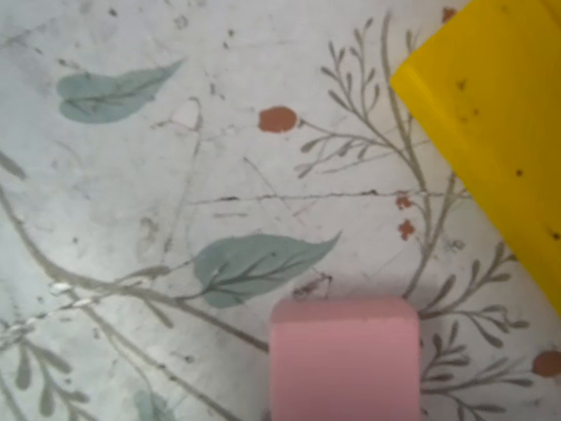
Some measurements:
Q1. How far is pixel <191, 26> from where the picture was taken?
Options: 9.7 centimetres | 37.5 centimetres | 19.1 centimetres
A1. 9.7 centimetres

Q2. Could you tell me how far apart pixel <94, 218> and pixel <77, 110> really are?
A2. 2.1 centimetres

Q3. How far does pixel <77, 110> lie from the point of view of this shot?
Options: 19.0 centimetres | 69.9 centimetres | 9.9 centimetres | 36.5 centimetres
A3. 9.9 centimetres

Q4. Estimate, in the real 3D scene, the distance from pixel <191, 26> to pixel <481, 278>.
Options: 4.6 centimetres | 8.3 centimetres
A4. 8.3 centimetres

Q5. How far back from the lens is pixel <316, 37>?
Options: 9.5 centimetres | 16.2 centimetres | 5.6 centimetres | 3.3 centimetres
A5. 9.5 centimetres

Q6. Looking at this photo, what's the depth of pixel <481, 278>?
Options: 15.6 centimetres | 9.5 centimetres
A6. 9.5 centimetres

